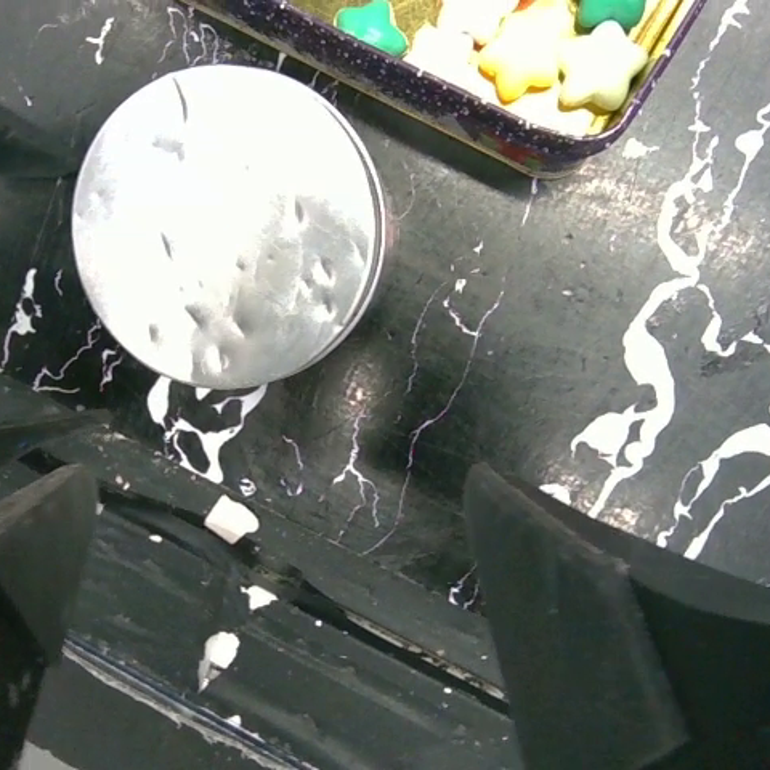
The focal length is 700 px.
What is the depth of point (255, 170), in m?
0.173
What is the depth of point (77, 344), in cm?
26.9
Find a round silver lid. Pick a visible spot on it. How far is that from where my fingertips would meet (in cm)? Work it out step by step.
Where the fingertips would meet: pixel (279, 481), depth ~ 14.9 cm
Round silver lid: pixel (228, 220), depth ~ 17.7 cm
Ahead = object depth - fingertip depth = 17.7 - 14.9 = 2.8 cm
Right of the fingertips ~ -1.3 cm
Down from the fingertips ~ -6.3 cm
Distance = sqrt(ahead**2 + right**2 + down**2) = sqrt(2.8**2 + (-1.3)**2 + (-6.3)**2) = 7.0 cm
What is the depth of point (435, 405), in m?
0.241
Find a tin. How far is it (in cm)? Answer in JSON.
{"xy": [544, 151], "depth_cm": 17.9}
